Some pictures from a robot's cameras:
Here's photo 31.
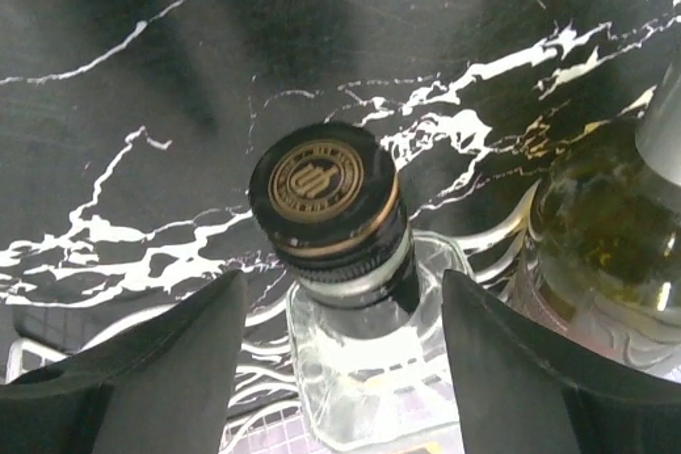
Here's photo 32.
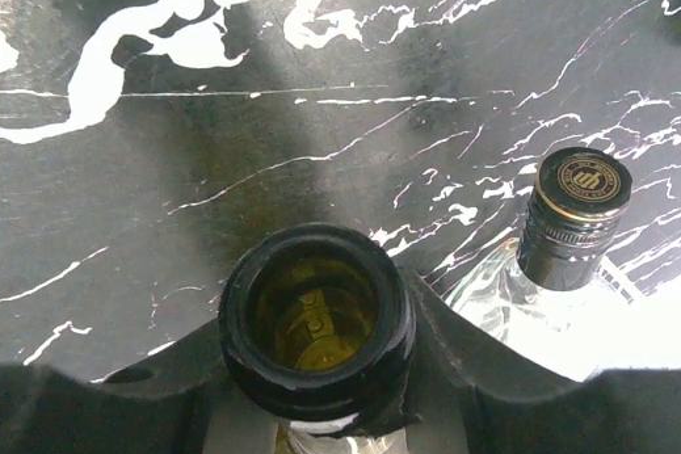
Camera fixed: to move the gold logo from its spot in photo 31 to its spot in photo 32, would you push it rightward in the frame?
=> Yes.
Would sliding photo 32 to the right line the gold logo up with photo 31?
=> No.
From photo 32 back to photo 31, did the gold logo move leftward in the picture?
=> Yes.
